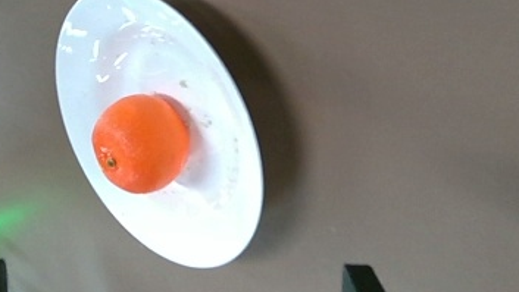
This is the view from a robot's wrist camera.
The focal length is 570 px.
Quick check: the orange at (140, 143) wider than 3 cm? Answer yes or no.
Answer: yes
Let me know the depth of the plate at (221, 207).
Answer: 41.7 cm or so.
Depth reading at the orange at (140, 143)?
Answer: That's 40.2 cm.
